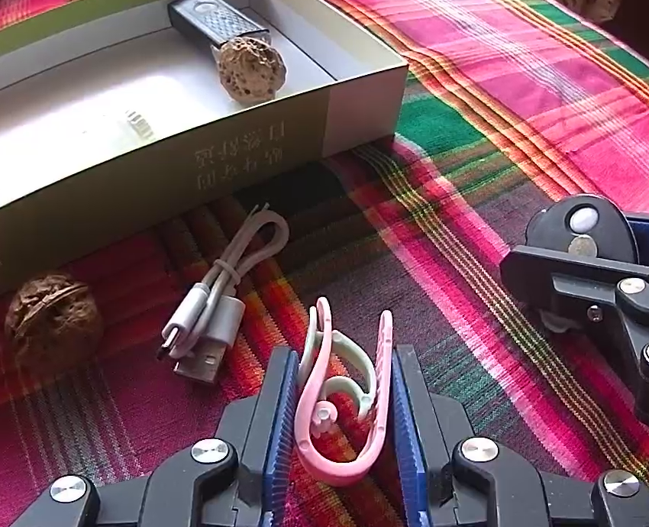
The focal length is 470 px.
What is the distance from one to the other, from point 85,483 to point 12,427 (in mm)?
70

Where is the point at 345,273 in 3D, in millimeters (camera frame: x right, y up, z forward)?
(7, -3, 152)

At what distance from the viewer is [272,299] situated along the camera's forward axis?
0.145m

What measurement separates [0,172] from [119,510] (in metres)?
0.168

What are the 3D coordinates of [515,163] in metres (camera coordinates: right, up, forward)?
(0.083, 0.043, 0.190)

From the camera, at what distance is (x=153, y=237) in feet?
0.507

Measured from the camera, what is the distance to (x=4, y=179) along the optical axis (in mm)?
166

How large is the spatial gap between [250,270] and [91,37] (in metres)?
0.177

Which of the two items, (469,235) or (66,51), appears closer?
(469,235)

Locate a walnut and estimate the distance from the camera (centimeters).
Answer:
(251, 69), 17.8 centimeters

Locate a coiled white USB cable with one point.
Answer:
[219, 306]

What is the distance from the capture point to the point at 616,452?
117 millimetres

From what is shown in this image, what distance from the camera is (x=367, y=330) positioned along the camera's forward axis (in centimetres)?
14.1

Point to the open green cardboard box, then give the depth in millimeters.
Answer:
(97, 180), 128 millimeters

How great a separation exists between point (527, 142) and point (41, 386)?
0.713 ft

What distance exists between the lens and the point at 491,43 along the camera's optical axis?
10.19 inches

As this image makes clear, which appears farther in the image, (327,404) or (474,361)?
(474,361)

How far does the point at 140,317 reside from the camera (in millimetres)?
138

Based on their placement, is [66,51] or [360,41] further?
[66,51]

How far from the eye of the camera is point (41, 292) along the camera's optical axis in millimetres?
113
